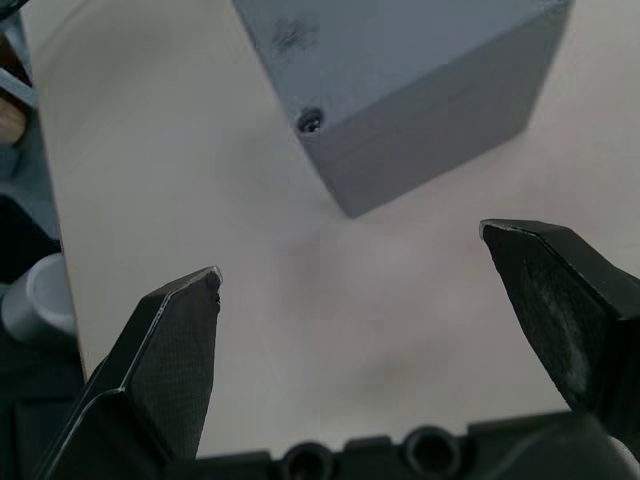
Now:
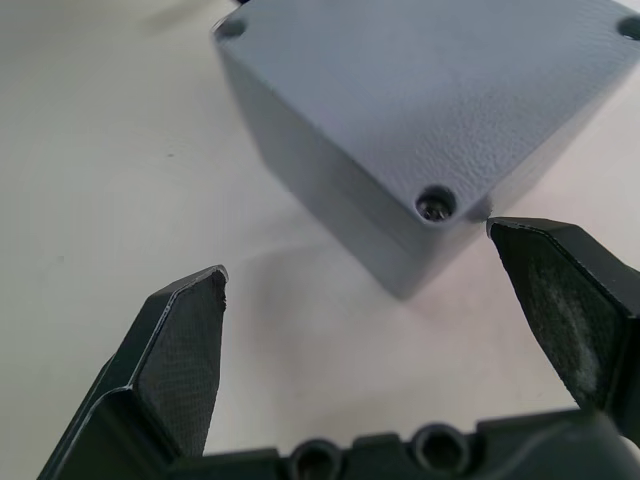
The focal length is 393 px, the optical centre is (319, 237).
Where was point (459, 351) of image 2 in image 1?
hidden
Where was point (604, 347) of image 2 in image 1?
on the gripper
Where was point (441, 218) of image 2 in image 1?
moved
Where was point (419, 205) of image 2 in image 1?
moved
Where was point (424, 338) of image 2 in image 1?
hidden
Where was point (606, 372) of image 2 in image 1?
on the gripper
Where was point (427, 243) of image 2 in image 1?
moved
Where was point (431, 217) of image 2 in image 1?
moved
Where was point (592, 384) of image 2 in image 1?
on the gripper
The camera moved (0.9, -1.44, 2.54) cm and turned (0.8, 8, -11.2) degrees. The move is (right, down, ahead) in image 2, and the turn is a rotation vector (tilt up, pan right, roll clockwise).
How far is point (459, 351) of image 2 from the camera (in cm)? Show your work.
In image 1: hidden, so can't triangulate
Estimated depth ≈ 11.8 cm
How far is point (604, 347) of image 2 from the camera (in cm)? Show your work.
In image 1: it moves with the camera, so can't triangulate
Estimated depth ≈ 6.2 cm
